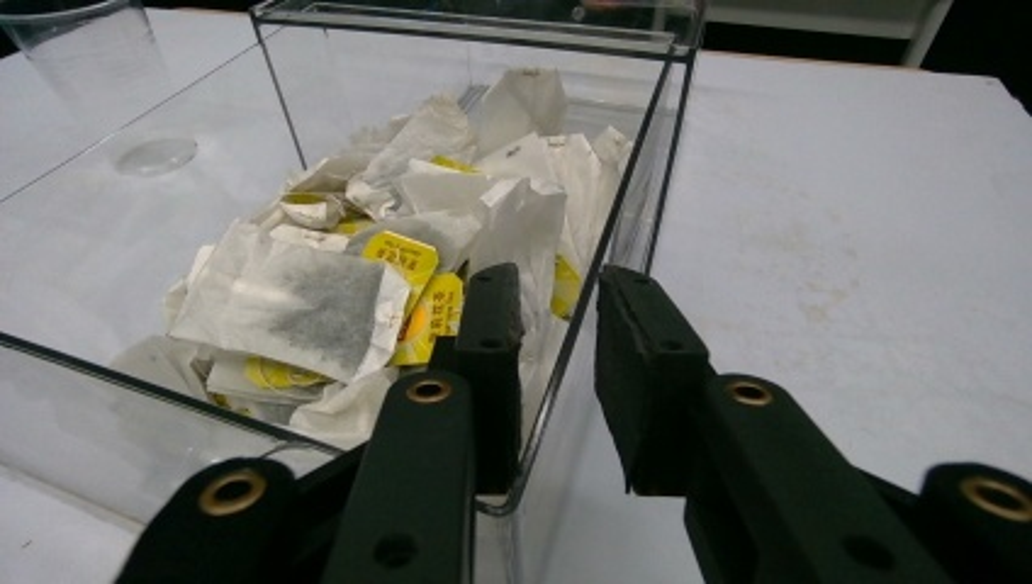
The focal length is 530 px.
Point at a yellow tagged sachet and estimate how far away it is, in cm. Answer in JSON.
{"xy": [434, 317], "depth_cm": 14.7}
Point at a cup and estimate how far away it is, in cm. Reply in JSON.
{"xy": [83, 40], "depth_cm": 26.3}
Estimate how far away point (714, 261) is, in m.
0.251
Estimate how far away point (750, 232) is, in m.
0.266
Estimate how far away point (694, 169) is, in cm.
30.7
